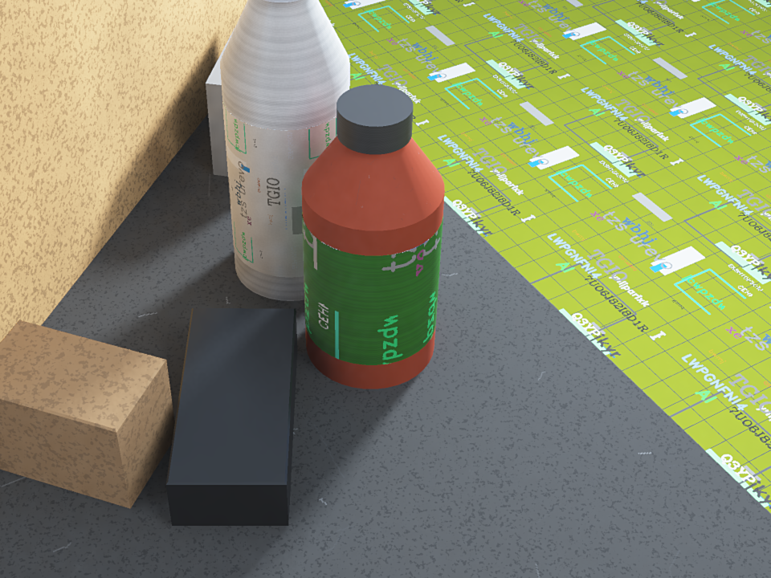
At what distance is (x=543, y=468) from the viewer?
1.678 feet

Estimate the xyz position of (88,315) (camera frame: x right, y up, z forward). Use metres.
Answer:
(-0.139, -0.013, 0.575)

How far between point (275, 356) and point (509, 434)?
0.10 metres

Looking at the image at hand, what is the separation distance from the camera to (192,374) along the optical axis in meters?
0.51

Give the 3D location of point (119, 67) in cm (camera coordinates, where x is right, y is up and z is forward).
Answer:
(-12.7, 10.6, 58.7)

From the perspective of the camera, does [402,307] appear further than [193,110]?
No

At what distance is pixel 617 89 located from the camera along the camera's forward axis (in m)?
1.93

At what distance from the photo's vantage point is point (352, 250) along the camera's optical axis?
492mm

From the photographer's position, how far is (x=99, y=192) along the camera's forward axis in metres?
0.60

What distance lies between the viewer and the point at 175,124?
2.179 ft

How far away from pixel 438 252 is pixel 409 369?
59mm

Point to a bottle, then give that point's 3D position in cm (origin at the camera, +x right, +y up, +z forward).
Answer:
[372,245], at (-0.5, 1.7, 48.9)

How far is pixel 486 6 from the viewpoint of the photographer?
6.961 feet

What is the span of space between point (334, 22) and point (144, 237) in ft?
4.95

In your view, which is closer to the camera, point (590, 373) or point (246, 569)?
point (246, 569)

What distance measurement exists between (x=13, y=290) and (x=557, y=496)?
25.0cm

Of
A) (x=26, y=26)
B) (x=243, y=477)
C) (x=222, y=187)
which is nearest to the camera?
(x=243, y=477)

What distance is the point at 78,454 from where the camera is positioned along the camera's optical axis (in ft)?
1.57
